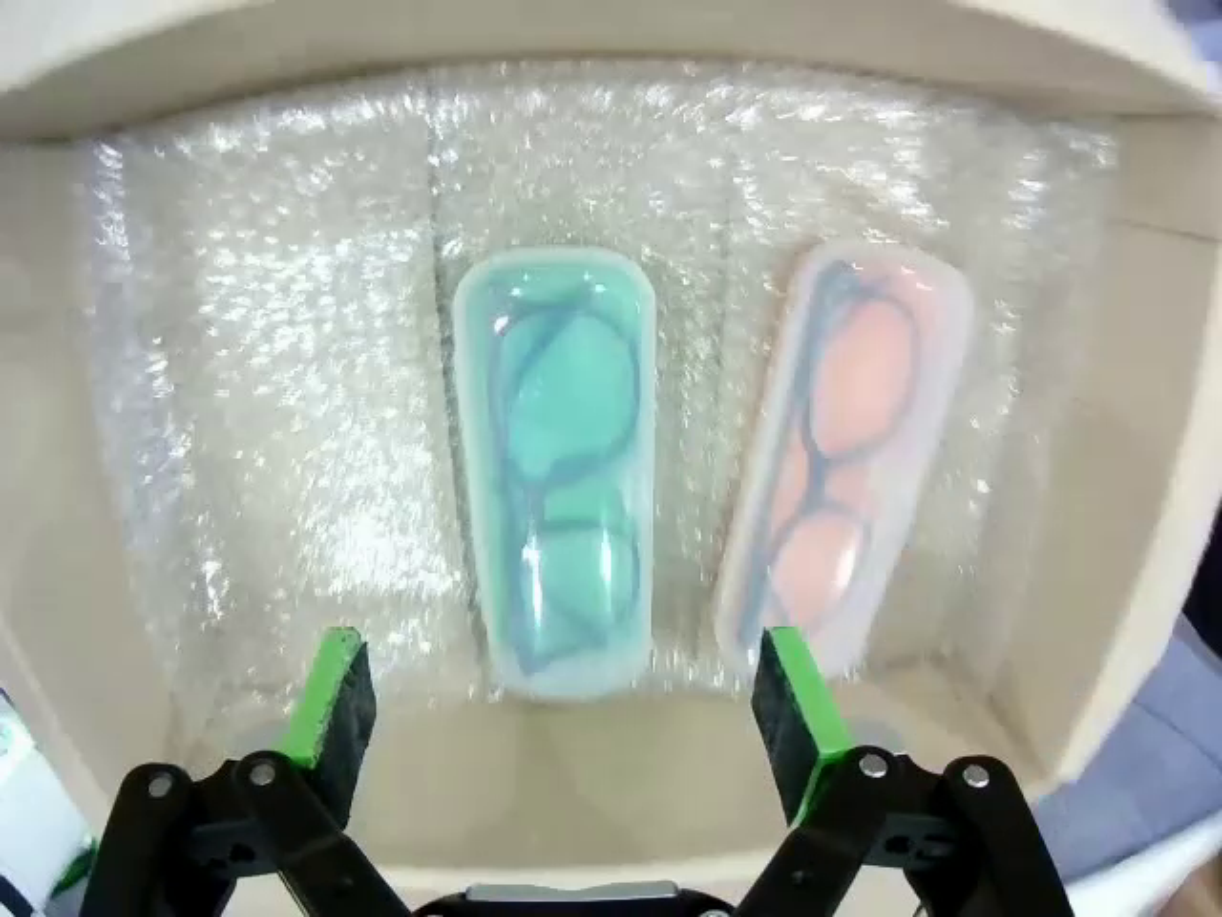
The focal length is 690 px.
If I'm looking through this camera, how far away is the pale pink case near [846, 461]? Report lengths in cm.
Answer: 22.3 cm
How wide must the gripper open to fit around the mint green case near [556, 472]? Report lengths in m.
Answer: 0.063 m
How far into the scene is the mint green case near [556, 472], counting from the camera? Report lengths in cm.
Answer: 22.0 cm
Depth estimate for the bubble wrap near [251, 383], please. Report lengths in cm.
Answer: 21.8 cm
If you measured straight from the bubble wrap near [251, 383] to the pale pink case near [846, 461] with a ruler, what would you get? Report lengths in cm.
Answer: 20.7 cm
